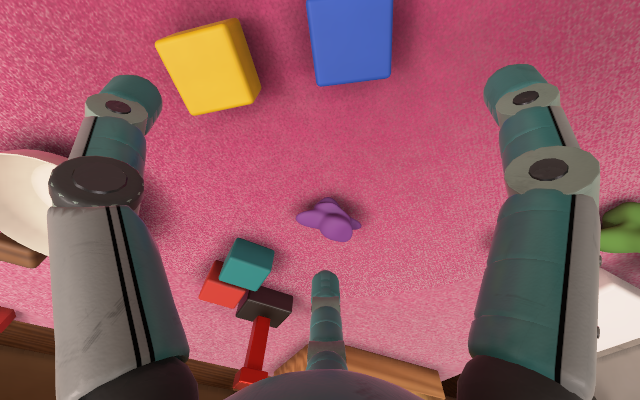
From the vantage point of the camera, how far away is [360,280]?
2.247 feet

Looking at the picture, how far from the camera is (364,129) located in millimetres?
433

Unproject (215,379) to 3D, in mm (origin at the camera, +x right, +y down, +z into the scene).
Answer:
(-679, 1166, 1800)

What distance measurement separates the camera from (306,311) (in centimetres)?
78.5

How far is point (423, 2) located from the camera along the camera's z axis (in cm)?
32.9

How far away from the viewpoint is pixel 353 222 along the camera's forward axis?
513 mm

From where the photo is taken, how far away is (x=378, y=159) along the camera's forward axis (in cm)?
46.6

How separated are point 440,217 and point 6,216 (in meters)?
0.815

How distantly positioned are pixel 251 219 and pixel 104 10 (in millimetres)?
373

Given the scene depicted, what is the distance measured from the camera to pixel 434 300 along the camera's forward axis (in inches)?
28.88

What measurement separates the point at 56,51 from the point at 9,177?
267mm

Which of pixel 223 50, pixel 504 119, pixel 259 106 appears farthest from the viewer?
pixel 259 106

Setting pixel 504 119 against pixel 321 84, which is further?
pixel 321 84

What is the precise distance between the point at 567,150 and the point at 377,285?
26.60 inches

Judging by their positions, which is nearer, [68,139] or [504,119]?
[504,119]

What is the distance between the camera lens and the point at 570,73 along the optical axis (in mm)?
374

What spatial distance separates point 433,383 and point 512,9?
3.612ft

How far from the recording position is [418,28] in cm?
34.6

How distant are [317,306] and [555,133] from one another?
133 millimetres

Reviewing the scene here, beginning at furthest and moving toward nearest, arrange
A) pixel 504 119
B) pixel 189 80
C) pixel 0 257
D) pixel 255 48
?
pixel 0 257 → pixel 255 48 → pixel 189 80 → pixel 504 119

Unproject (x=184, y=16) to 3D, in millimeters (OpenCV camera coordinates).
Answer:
(-168, -228, 344)

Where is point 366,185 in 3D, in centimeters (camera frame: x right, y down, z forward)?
(8.4, -2.6, 50.1)

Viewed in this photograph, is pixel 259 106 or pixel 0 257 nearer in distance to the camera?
pixel 259 106
